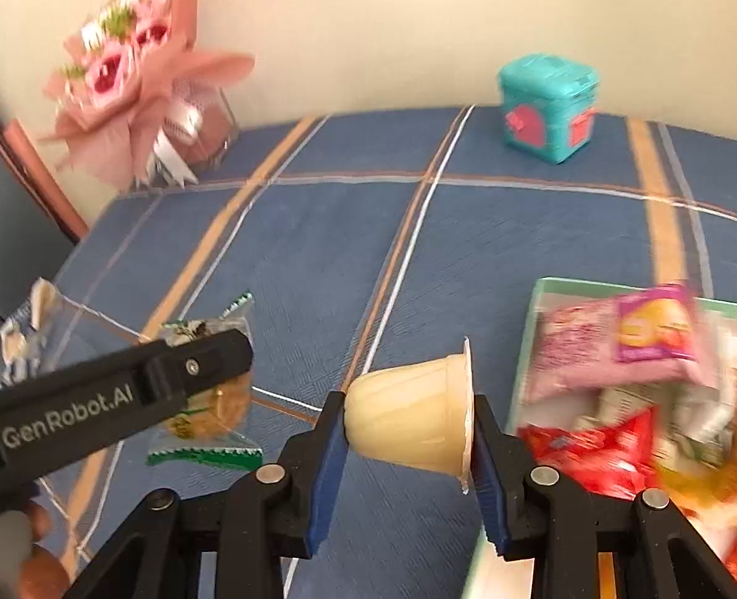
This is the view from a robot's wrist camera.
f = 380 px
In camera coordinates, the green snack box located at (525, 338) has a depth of 195mm.
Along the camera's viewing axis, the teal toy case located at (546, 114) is 275mm out.
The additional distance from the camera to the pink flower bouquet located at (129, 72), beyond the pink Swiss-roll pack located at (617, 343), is 153mm.
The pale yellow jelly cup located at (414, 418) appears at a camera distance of 97mm.
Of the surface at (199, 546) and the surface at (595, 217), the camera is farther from the surface at (595, 217).
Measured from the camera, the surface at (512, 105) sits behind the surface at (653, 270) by 87mm.
